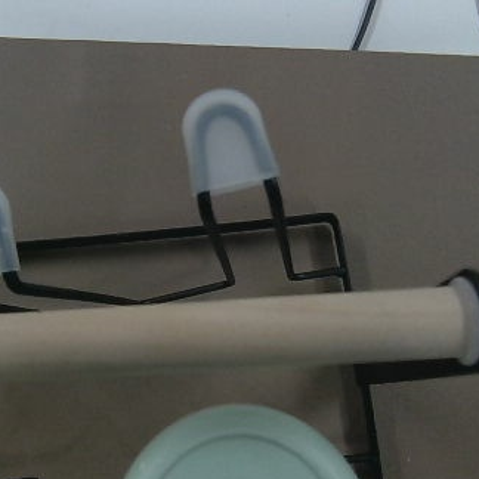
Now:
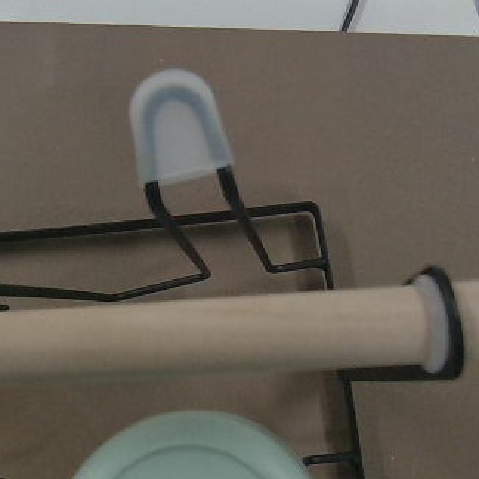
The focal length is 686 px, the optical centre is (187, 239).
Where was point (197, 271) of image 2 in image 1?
[222, 278]
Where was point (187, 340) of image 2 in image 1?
[247, 335]
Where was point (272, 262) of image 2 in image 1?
[295, 270]
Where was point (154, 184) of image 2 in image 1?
[206, 193]
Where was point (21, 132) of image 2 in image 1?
[50, 144]
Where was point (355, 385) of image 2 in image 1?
[374, 388]
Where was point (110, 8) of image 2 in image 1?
[129, 25]
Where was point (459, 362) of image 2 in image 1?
out of view
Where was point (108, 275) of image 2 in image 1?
[134, 282]
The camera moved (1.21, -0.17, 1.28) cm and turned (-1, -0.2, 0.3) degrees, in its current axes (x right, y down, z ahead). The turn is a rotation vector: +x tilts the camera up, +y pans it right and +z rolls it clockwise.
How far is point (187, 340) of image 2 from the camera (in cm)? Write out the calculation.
Same point in image 1: (247, 335)
Lens distortion: small
Corrected for the turn = (247, 335) rotated by (1, 0.2, -0.3) degrees = (250, 323)
Shift in x = 250 - 187 = 63 px
Pixels from centre = 250 - 187 = 63 px
Depth = (focal length * move right - pixels from centre * move ahead) / shift = (686 * 1.21 - 63 * 1.28) / 63 = (830.06 - 80.64) / 63 = 749.42 / 63 = 11.9 cm
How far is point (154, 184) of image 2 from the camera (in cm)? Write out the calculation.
Same point in image 1: (206, 193)
Lens distortion: small
Corrected for the turn = (206, 193) rotated by (1, 0.2, -0.3) degrees = (208, 181)
Shift in x = 208 - 154 = 54 px
Pixels from centre = 208 - 187 = 21 px
Depth = (focal length * move right - pixels from centre * move ahead) / shift = (686 * 1.21 - 21 * 1.28) / 54 = (830.06 - 26.88) / 54 = 803.18 / 54 = 14.9 cm
